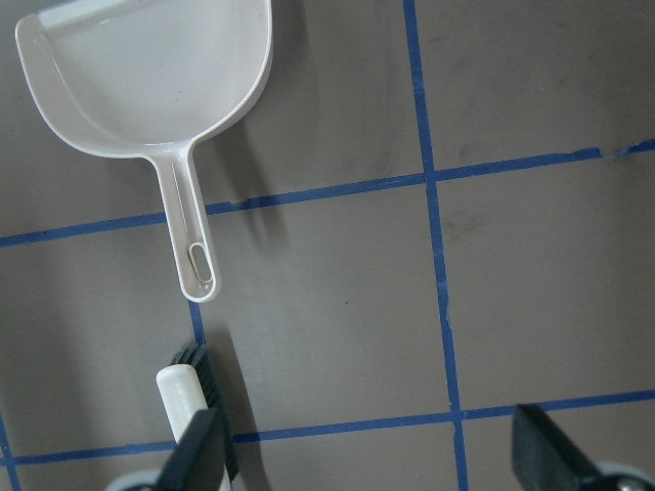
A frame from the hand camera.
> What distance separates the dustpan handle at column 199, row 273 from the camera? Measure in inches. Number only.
14.9
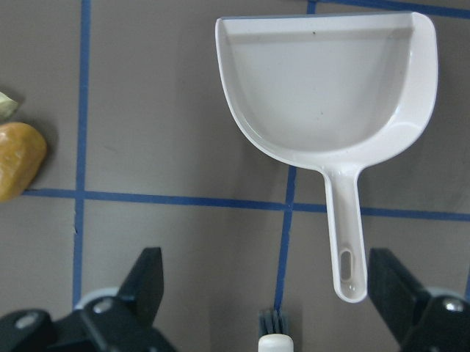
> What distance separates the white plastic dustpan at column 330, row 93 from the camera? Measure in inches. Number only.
15.7
